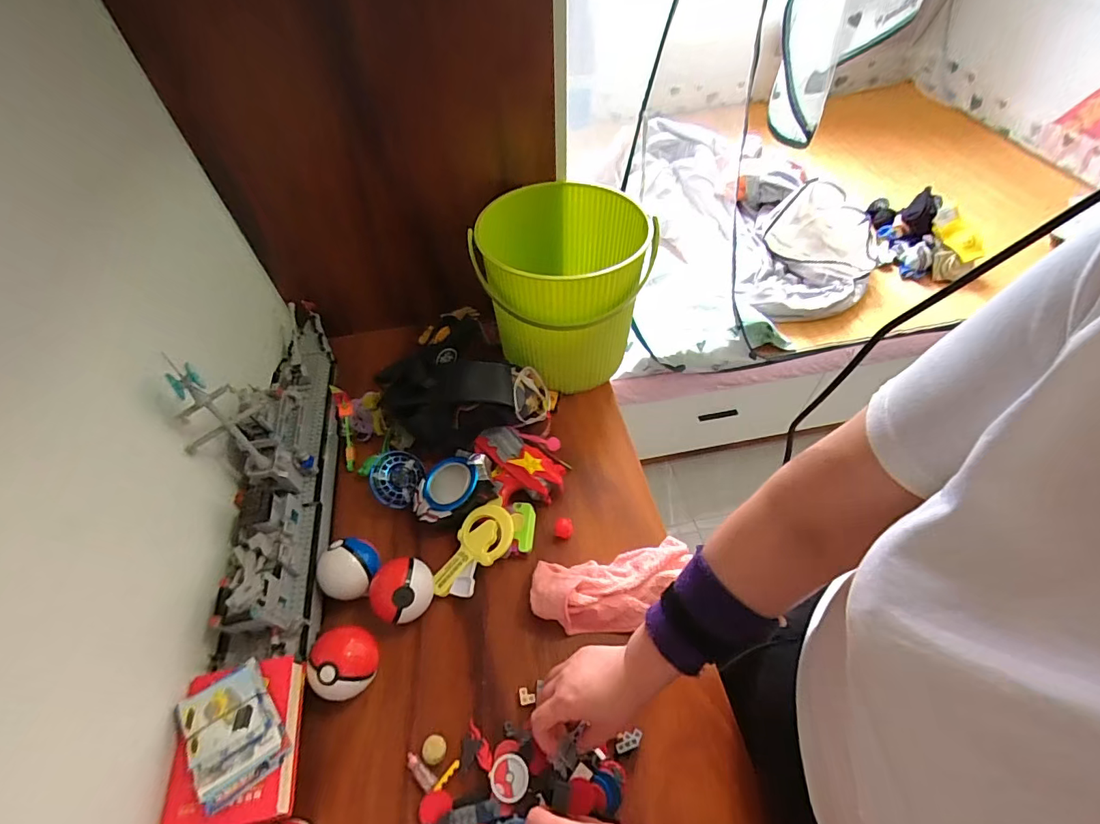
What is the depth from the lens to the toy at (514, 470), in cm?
70.8
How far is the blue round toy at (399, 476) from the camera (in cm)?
68.6
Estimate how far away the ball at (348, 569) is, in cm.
60.4
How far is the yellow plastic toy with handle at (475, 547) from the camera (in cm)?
62.8
